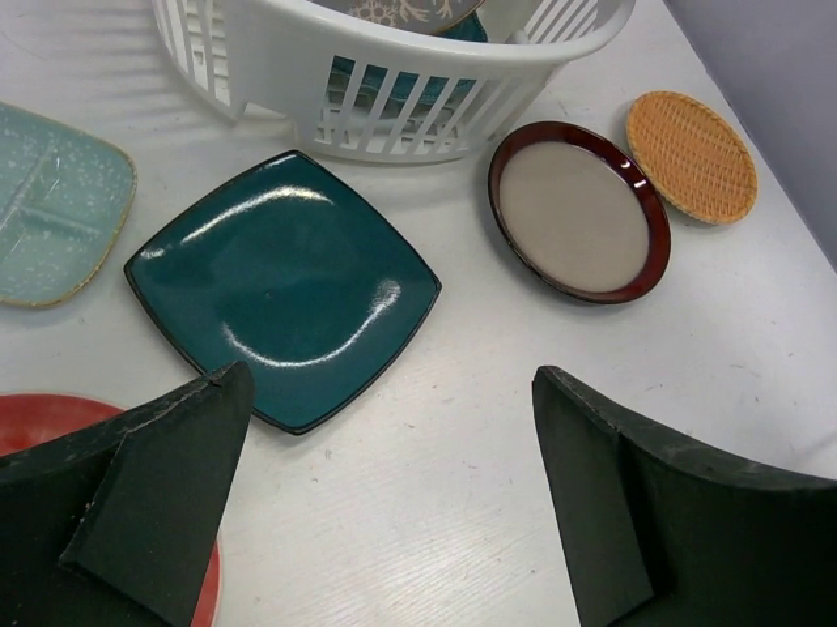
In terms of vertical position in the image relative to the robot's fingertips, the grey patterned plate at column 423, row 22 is further up.
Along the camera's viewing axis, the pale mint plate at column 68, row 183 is 36 cm out.
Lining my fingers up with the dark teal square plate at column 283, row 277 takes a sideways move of 9 cm left.
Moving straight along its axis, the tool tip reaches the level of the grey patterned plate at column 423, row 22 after 35 cm.
